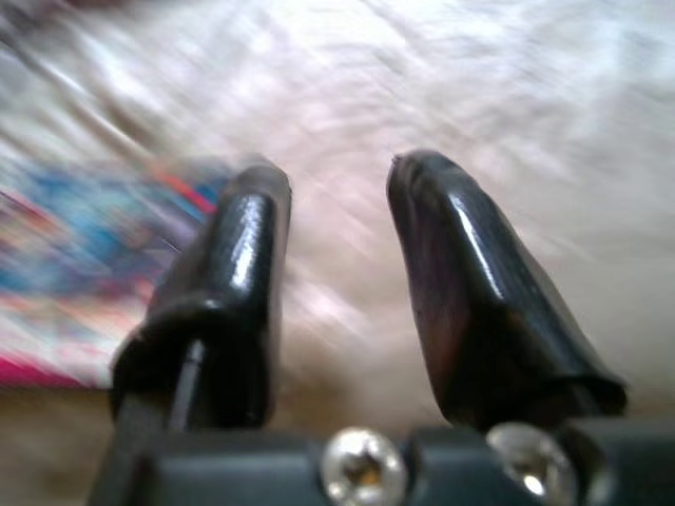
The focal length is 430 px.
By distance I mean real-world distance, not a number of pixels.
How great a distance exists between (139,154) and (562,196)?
1.071 feet

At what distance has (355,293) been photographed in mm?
258

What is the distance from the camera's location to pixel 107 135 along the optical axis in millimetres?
343

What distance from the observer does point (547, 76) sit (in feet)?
1.35

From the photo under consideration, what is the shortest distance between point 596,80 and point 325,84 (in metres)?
0.27

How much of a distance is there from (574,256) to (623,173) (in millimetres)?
105

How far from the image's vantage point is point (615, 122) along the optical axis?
1.214ft

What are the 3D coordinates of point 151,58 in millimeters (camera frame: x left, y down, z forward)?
(178, -184, 413)

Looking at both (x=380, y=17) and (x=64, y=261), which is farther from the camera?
(x=380, y=17)

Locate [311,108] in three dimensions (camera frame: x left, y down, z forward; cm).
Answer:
(2.0, -12.4, 37.7)

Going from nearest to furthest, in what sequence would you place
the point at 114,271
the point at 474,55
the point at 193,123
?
the point at 114,271 → the point at 193,123 → the point at 474,55

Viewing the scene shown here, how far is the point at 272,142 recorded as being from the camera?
34.6cm

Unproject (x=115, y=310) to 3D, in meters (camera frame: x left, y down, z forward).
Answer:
(0.123, 0.036, 0.238)

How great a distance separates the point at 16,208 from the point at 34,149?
77mm

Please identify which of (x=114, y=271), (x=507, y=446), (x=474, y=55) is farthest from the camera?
(x=474, y=55)

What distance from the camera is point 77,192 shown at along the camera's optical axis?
11.43 inches

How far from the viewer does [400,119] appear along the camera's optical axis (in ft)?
1.22

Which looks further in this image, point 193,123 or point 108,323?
point 193,123

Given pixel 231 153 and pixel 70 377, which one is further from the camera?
pixel 231 153

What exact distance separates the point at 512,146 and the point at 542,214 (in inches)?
2.99

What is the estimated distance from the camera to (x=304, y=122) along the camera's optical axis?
1.193ft

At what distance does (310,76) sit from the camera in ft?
1.33

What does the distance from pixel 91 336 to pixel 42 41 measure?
0.35 metres
